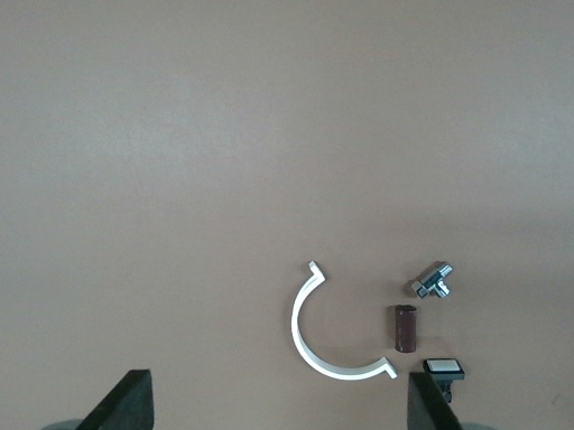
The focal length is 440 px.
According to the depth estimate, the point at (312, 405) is 628 mm from the camera.
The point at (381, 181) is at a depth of 591 mm.
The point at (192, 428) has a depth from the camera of 642 mm.
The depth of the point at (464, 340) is 605 mm.
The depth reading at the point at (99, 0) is 592 mm.
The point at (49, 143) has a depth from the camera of 614 mm.
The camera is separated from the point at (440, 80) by 573 mm.
